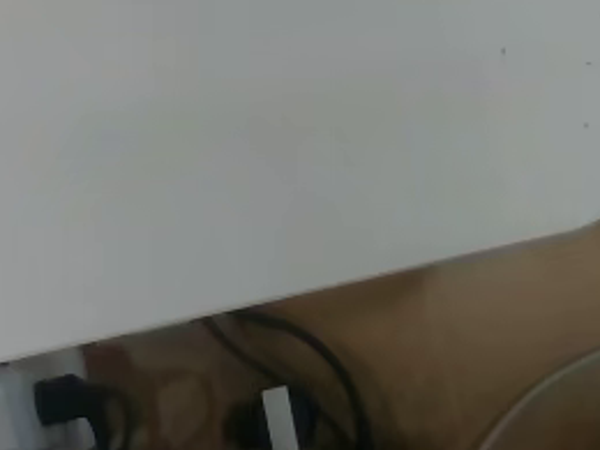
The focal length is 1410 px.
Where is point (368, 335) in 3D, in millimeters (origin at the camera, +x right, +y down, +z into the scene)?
(60, 99, 1254)

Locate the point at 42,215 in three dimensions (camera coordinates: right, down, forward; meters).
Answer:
(-0.077, -0.003, 0.431)

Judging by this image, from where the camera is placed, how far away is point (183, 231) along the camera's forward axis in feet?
1.404

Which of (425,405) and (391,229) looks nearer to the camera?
(391,229)

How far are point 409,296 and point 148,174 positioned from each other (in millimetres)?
836

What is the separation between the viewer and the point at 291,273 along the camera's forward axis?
0.426m

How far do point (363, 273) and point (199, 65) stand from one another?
80 mm

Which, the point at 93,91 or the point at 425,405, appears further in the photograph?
the point at 425,405

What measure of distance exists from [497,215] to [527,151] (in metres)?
0.022

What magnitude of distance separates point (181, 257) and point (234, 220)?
0.019 m

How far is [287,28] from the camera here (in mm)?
427

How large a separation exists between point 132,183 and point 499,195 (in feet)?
0.362

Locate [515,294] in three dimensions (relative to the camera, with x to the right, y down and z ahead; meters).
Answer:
(0.191, 0.062, 1.240)

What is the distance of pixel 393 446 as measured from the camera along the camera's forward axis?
1.250 metres

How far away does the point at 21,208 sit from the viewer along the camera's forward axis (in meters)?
0.432

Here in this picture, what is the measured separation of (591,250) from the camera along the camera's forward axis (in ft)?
4.042

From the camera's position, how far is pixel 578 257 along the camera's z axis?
1.233m

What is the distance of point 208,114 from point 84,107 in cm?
3.7

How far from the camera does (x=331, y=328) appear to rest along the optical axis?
125.7 centimetres

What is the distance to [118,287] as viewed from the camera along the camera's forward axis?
0.429 metres
